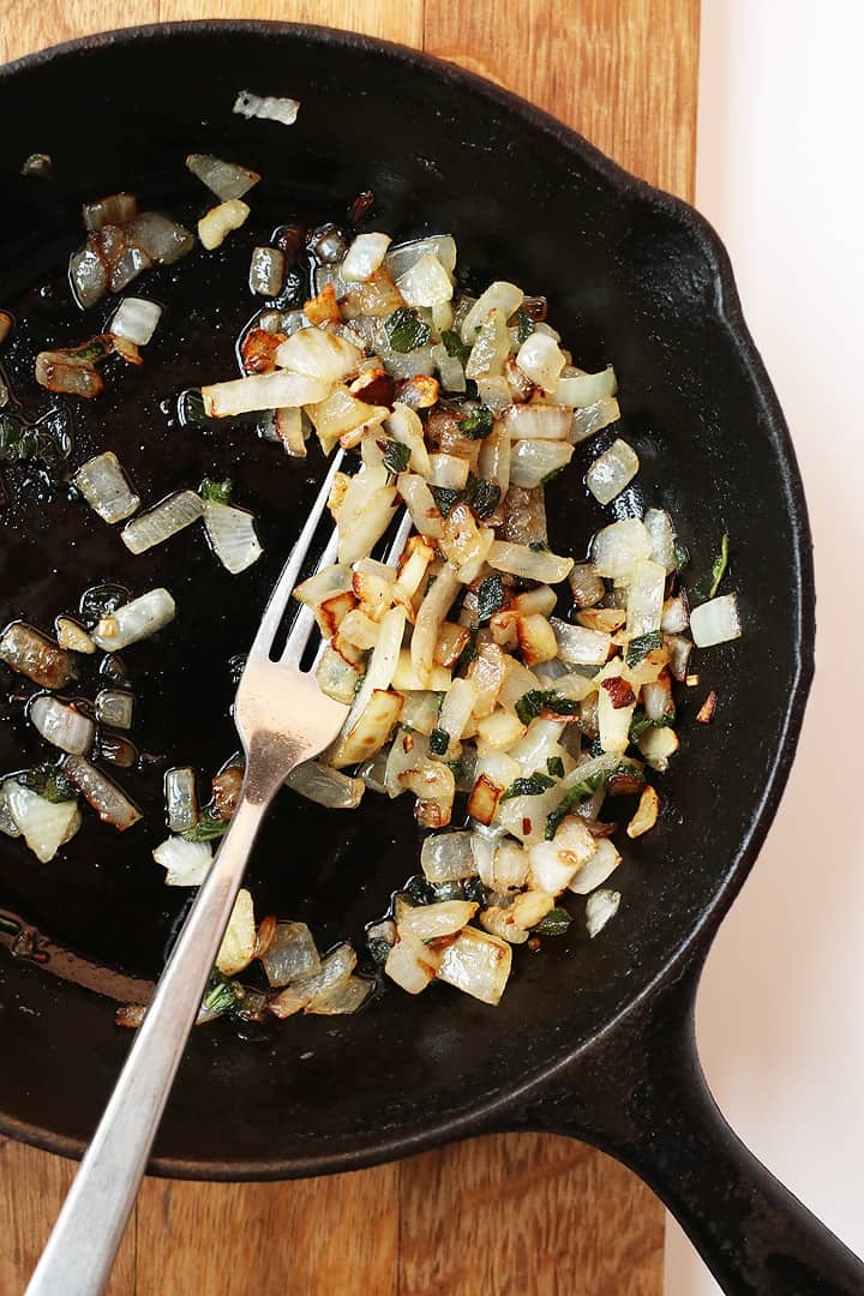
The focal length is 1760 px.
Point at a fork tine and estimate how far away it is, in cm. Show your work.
Location: (293, 567)
Edges: (257, 654), (340, 450)
Span in the image = sqrt((340 - 257)^2 + (654 - 450)^2) = 220 px
Actual span: about 4.9 cm
Distance = focal length * actual span / span in the image = 1760 * 4.9 / 220 = 39.2 cm
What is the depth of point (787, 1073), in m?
0.42
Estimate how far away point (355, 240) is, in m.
0.40
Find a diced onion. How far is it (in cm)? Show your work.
Location: (262, 393)
Edges: (204, 401), (330, 384)
Span in the image = sqrt((330 - 204)^2 + (401 - 384)^2) = 127 px
Actual span: about 2.9 cm
Distance = focal length * actual span / span in the image = 1760 * 2.9 / 127 = 40.2 cm
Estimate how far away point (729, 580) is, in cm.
39.9
